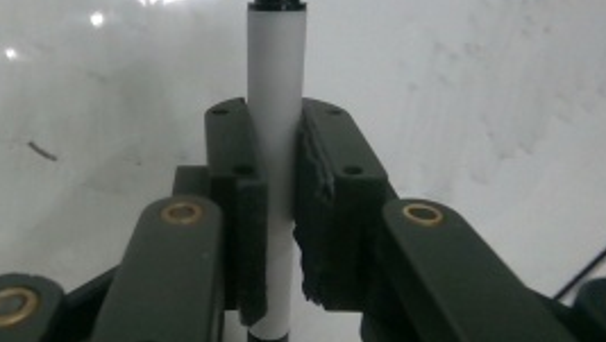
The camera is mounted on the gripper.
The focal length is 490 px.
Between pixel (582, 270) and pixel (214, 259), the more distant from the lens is pixel (582, 270).
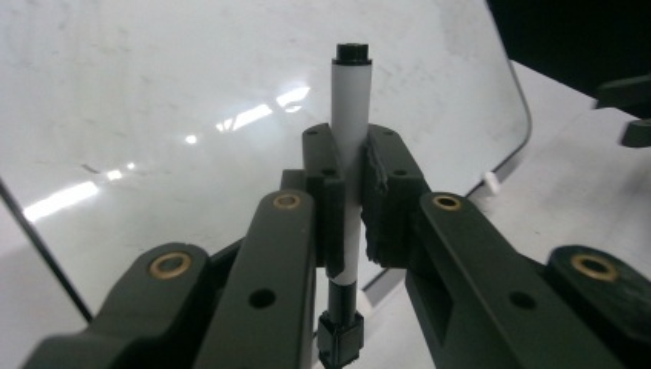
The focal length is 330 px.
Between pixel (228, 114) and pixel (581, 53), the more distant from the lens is pixel (581, 53).
